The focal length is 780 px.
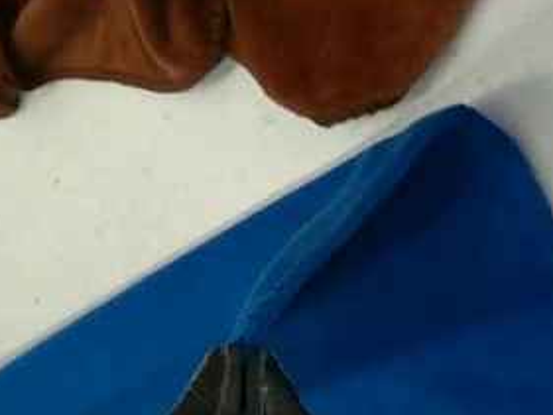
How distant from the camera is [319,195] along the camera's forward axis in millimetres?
249

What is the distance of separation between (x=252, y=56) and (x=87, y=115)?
0.11 meters

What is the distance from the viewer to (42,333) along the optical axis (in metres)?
0.39

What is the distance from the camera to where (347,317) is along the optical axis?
0.24m

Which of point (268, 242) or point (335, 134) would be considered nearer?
point (335, 134)

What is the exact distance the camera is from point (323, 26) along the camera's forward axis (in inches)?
8.75

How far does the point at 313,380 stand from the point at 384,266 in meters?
0.05

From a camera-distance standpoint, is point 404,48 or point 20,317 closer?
point 404,48

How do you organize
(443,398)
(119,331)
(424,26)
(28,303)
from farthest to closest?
1. (28,303)
2. (119,331)
3. (443,398)
4. (424,26)

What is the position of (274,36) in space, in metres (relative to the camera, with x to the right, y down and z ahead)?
(-0.001, -0.050, 0.234)

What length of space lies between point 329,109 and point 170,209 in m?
0.10

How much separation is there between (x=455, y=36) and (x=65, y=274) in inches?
8.94

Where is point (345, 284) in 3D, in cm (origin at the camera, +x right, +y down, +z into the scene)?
(2.1, 2.4, 24.0)

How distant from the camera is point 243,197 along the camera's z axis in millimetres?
274

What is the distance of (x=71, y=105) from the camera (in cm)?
33.2

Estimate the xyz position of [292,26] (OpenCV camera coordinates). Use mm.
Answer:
(4, -52, 229)

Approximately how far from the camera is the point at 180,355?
307 millimetres

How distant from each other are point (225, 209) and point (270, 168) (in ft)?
0.09

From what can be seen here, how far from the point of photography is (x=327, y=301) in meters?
0.24

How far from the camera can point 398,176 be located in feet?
0.72

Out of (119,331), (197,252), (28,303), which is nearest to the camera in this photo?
(197,252)

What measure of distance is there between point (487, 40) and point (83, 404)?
250 mm

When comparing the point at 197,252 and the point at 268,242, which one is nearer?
the point at 268,242
